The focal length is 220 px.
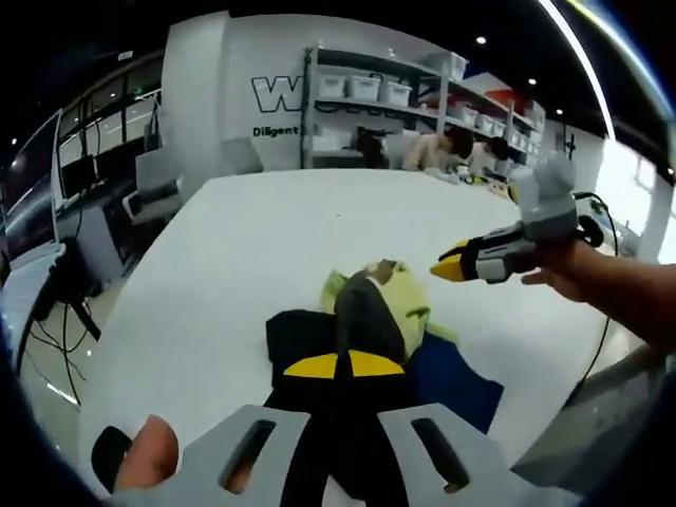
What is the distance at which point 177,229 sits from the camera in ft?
1.515

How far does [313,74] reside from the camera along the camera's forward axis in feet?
4.928

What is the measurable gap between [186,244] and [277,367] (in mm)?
370

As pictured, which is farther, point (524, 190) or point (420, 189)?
point (420, 189)

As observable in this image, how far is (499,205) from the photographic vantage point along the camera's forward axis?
83.1cm

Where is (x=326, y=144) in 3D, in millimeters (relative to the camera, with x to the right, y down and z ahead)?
(-152, -1034, 1948)

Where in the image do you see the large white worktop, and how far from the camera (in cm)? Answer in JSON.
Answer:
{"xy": [264, 226], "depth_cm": 48.9}

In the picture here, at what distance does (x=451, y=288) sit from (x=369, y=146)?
2.106 meters

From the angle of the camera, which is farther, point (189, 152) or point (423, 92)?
point (423, 92)

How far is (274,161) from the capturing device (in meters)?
2.372

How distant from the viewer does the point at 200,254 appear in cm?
38.1

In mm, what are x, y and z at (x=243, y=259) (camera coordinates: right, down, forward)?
(-179, 11, 376)

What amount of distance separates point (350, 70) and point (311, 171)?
6.841 ft

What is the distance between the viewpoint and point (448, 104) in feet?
7.970

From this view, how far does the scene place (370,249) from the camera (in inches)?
16.76

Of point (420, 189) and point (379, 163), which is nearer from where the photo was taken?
point (420, 189)

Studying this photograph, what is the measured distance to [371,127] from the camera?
8.218ft

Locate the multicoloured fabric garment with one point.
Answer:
(387, 306)

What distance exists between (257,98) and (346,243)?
2.447 meters
